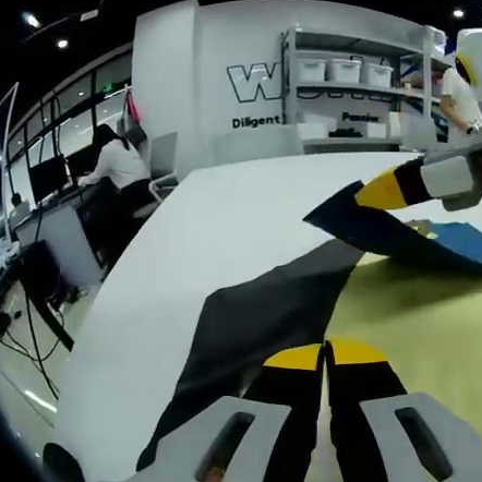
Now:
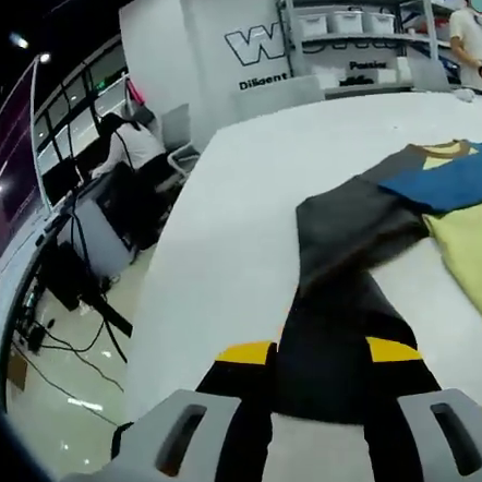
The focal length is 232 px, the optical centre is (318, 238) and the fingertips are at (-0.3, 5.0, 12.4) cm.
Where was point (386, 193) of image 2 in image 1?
[293, 298]
